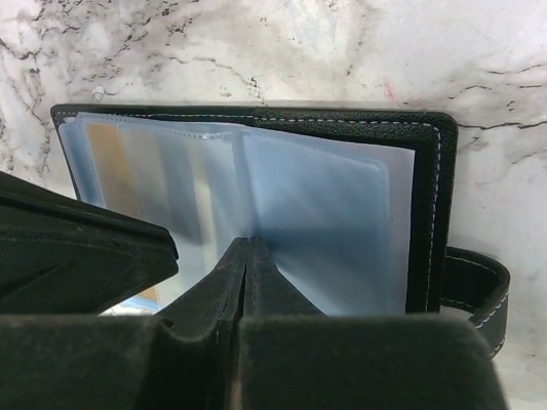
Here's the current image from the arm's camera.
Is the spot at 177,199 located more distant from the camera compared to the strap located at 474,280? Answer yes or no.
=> Yes.
